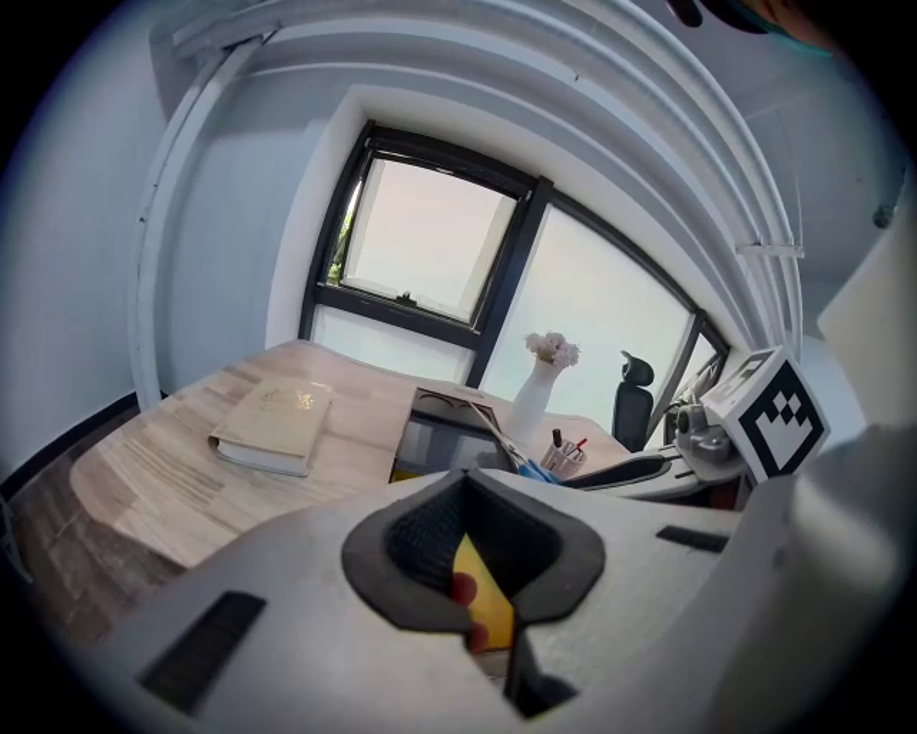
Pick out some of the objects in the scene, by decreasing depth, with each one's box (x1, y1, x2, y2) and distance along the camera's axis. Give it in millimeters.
black office chair: [612, 351, 655, 452]; 943 mm
white vase: [503, 358, 562, 450]; 564 mm
pink flower: [524, 331, 580, 368]; 504 mm
pen holder: [540, 440, 587, 480]; 415 mm
beige hardcover book: [209, 378, 331, 476]; 275 mm

